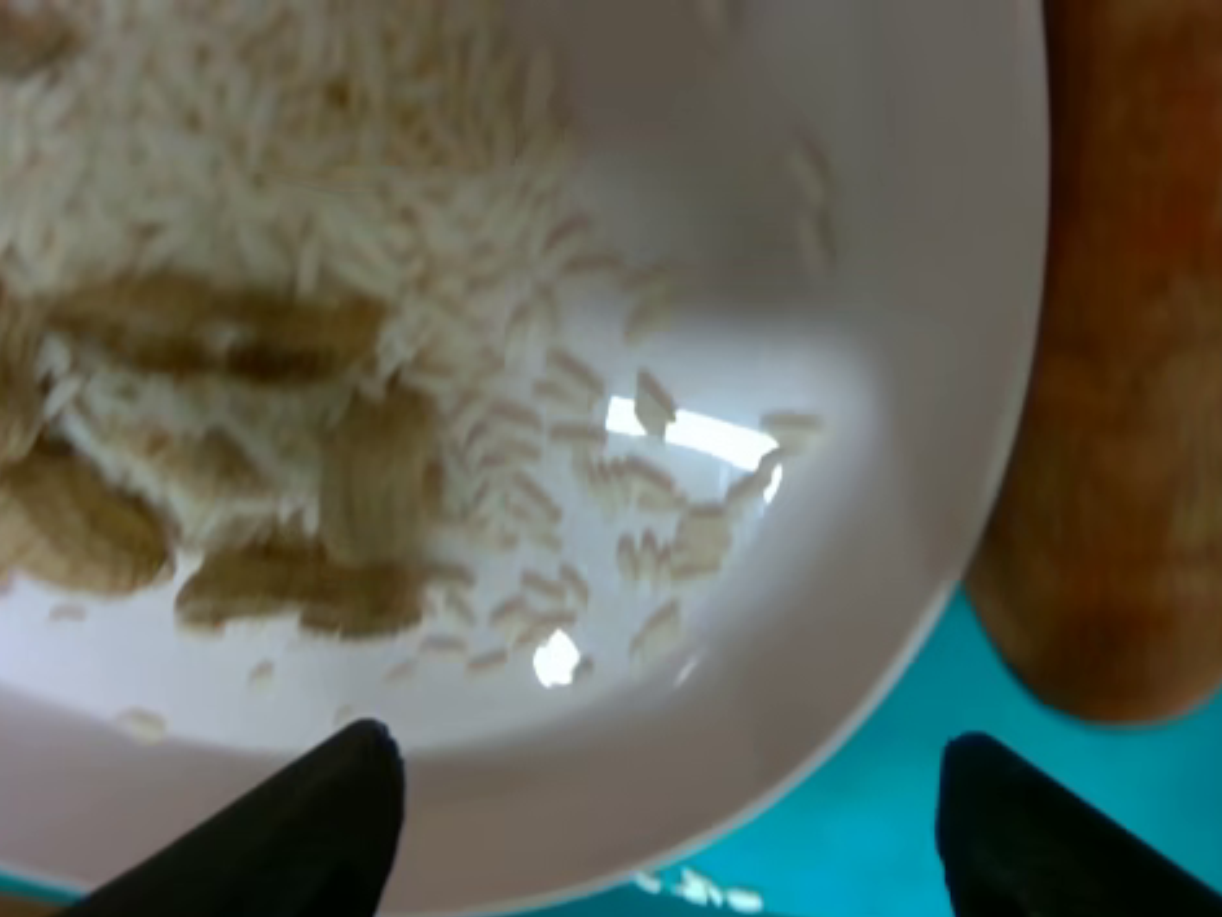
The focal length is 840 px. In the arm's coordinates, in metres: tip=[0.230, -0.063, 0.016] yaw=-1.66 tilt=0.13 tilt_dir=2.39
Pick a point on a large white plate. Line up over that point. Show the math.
Large white plate: at (576, 781)
Going straight down, the gripper lands at: (680, 630)
Offset right in the image ≈ -0.016 m
Offset up in the image ≈ -0.028 m
Image right, in the arm's axes = (cos(yaw), sin(yaw)) = (cos(-1.66), sin(-1.66)) = (-0.089, -0.996)
Image up, in the arm's axes = (-sin(yaw), cos(yaw)) = (0.996, -0.089)
Move = offset right · image right + offset up · image up = -0.016 · (-0.089, -0.996) + (-0.028) · (0.996, -0.089) = (-0.026, 0.018) m
New position = tip + move = (0.230, -0.063) + (-0.026, 0.018) = (0.204, -0.045) m
Distance to move = √((-0.026)² + 0.018²) = 0.032 m
Lined up to begin with (within 0.02 m)? 0.032 ≥ 0.02, so no
